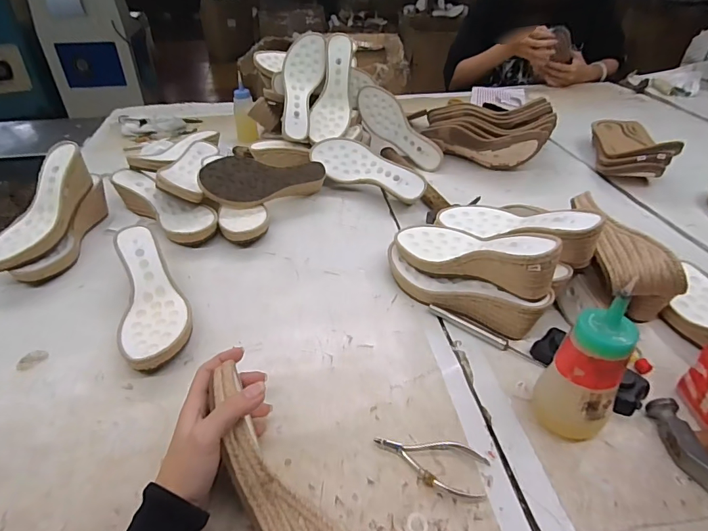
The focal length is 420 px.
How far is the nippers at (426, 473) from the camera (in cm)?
38.9
